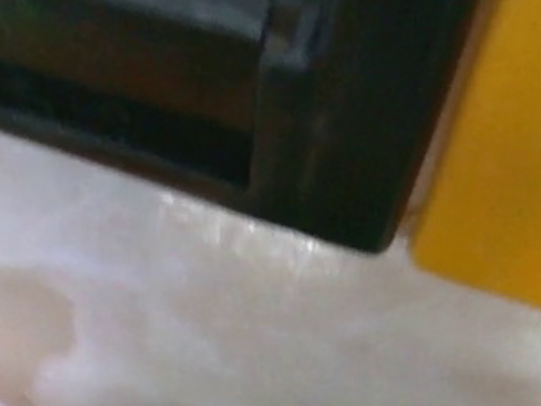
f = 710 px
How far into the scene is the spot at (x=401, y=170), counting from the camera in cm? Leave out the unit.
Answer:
6.4
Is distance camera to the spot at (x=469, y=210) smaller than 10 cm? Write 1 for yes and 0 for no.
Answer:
1
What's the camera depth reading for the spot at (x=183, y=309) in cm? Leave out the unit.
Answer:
11.0
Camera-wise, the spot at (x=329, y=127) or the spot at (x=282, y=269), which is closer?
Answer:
spot at (x=329, y=127)
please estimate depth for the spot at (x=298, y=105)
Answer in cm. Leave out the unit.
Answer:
6.3
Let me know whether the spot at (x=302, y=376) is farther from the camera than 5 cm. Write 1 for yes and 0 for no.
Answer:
1
